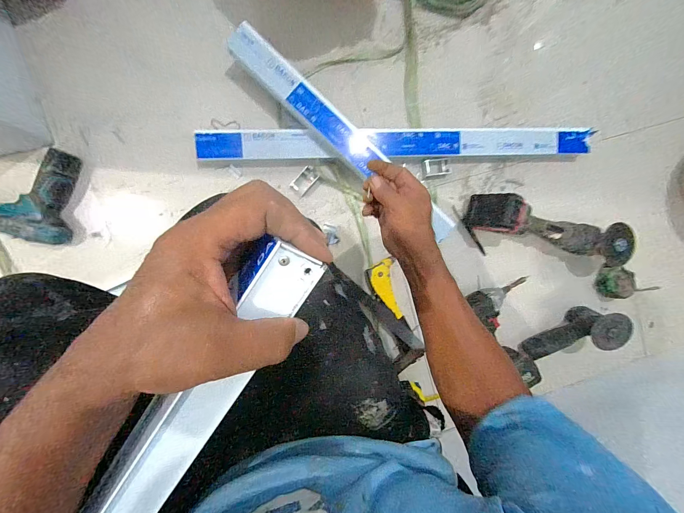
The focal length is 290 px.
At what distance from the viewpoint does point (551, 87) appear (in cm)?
69.7

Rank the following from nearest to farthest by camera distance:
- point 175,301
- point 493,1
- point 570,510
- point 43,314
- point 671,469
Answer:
1. point 175,301
2. point 570,510
3. point 43,314
4. point 671,469
5. point 493,1

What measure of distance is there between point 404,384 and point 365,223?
0.389 metres

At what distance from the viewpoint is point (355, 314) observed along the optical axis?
31.3cm

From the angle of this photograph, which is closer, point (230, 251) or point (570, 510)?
point (230, 251)

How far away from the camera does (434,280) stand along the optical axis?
39.0cm

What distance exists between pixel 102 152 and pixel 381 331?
724mm

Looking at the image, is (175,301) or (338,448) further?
(338,448)

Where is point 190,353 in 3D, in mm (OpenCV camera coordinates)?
(-73, 47, 140)

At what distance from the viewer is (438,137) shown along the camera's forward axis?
65.6 cm

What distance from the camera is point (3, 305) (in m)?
0.241

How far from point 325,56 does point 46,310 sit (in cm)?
66.6

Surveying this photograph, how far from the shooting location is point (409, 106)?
0.676m

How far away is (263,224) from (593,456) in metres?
0.333

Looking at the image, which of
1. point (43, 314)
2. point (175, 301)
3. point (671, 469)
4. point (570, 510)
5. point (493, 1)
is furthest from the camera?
point (493, 1)

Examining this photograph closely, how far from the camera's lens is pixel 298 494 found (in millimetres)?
235

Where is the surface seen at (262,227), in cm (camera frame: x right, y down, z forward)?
(-4.3, -1.6, 15.9)

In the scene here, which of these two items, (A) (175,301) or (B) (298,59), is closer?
(A) (175,301)

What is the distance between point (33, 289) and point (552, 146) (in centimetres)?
92.3

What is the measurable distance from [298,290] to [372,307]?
0.527m

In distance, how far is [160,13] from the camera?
598 mm

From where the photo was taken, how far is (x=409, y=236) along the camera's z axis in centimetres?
38.6

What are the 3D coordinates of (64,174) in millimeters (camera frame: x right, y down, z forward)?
(-552, -164, 578)
